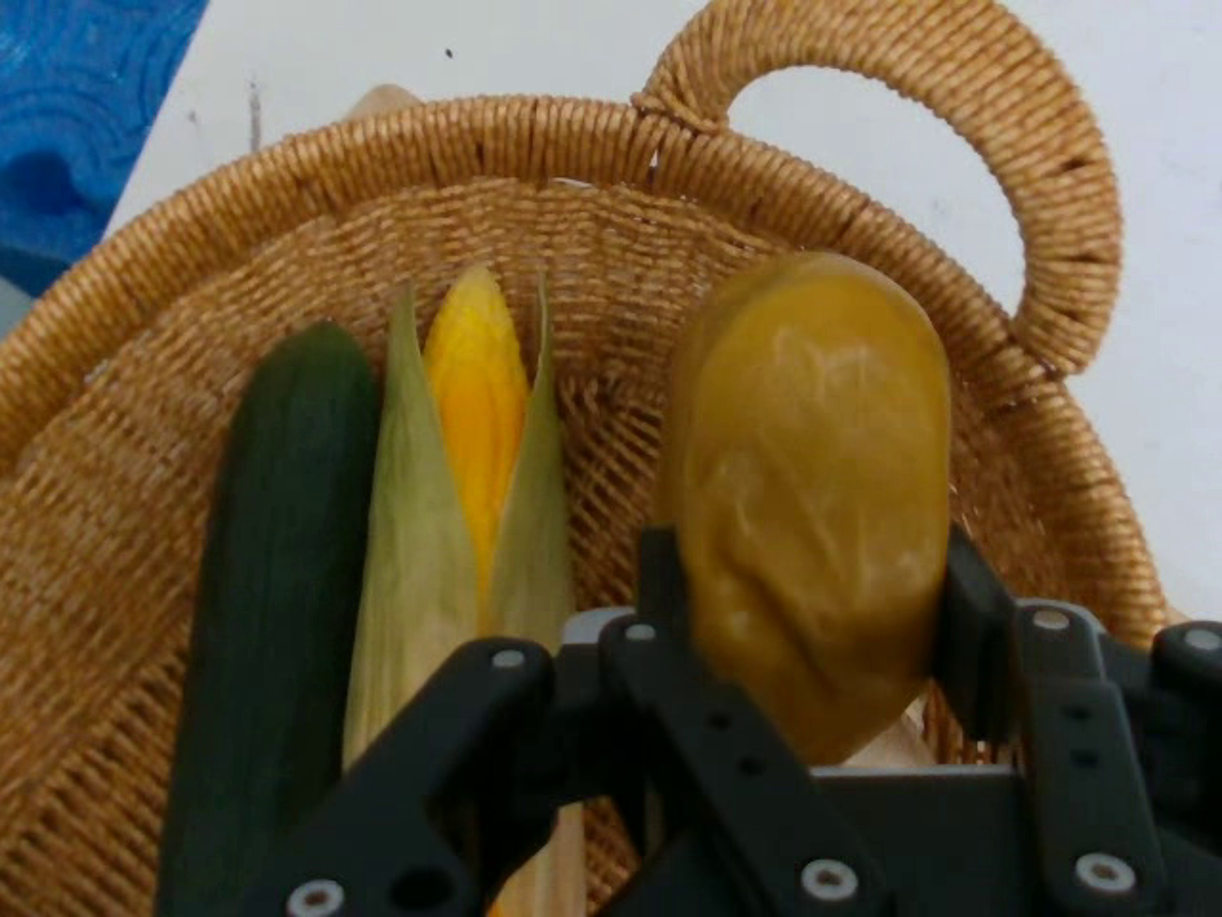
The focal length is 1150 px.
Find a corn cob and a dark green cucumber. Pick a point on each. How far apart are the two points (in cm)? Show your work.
Corn cob: pixel (470, 499), depth ≈ 24.9 cm
Dark green cucumber: pixel (266, 614), depth ≈ 25.6 cm
Difference across the image ≈ 5.2 cm
Depth difference = 25.6 − 24.9 = 0.7 cm
Distance = √(difference across the image² + depth difference²) = √(5.2² + 0.7²) = 5.2 cm
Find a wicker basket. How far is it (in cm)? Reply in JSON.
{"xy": [172, 209], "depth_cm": 25.9}
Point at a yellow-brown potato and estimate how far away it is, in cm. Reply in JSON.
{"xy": [812, 478], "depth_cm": 16.7}
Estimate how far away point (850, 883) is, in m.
0.093
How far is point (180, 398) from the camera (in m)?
0.282
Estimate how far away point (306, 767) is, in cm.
24.7
